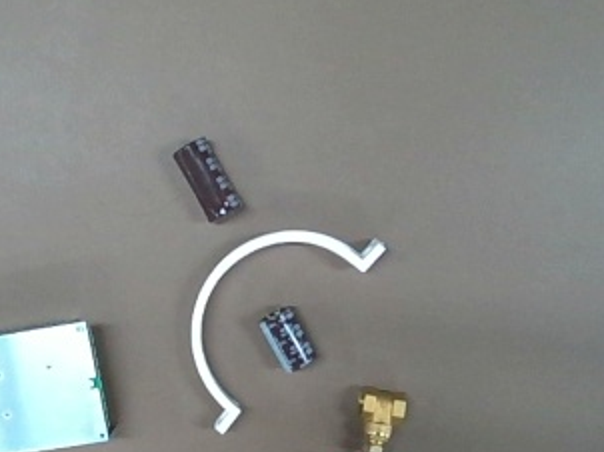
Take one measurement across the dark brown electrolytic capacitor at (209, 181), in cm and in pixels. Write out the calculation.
Actual size: about 6.4 cm
Edge pixels: (188, 143), (229, 216)
Size in pixels = sqrt((229 - 188)^2 + (216 - 143)^2) = 84 px
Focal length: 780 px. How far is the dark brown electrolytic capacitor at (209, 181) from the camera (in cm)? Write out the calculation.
Distance from the camera = focal length * actual size / size in pixels = 780 * 6.4 / 84 = 59.4 cm
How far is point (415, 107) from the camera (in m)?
0.605
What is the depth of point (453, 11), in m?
0.592
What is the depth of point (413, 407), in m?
0.643
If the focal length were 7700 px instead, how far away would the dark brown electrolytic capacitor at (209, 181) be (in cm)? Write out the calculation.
Distance from the camera = focal length * actual size / size in pixels = 7700 * 6.4 / 84 = 586.7 cm
